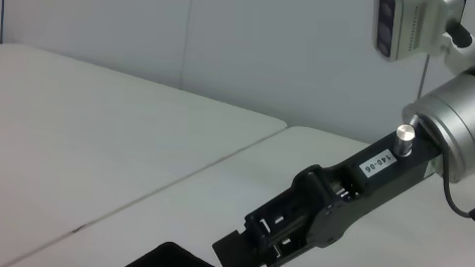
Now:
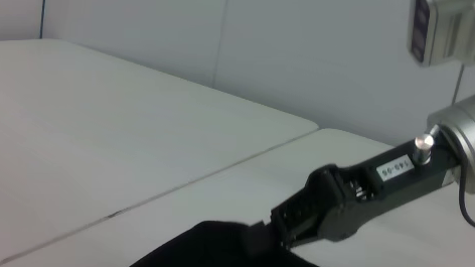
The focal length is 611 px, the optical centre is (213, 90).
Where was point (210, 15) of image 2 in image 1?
[175, 15]
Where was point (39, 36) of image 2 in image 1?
[0, 41]
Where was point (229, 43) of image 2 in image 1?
[195, 43]
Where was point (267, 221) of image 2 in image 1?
[241, 229]
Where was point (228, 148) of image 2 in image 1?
[197, 151]
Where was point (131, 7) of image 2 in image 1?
[93, 9]
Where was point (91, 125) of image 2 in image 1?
[54, 134]
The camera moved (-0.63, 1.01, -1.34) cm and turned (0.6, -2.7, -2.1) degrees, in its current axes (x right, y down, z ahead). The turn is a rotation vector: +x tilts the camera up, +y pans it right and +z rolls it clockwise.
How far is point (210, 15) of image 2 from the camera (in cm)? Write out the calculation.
Match in image 1: (175, 15)
Lens distortion: small
Without the rotation = (175, 15) rotated by (-0.6, 2.7, 2.1) degrees = (207, 21)
Disparity in y = 21 − 15 = 6 px, too small to triangulate
Depth ≈ 102.3 cm
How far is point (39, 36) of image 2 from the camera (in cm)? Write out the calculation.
Match in image 1: (0, 41)
Lens distortion: small
Without the rotation = (0, 41) rotated by (-0.6, 2.7, 2.1) degrees = (34, 41)
Disparity in x = 34 − 39 = -5 px, too small to triangulate
Depth ≈ 119.5 cm
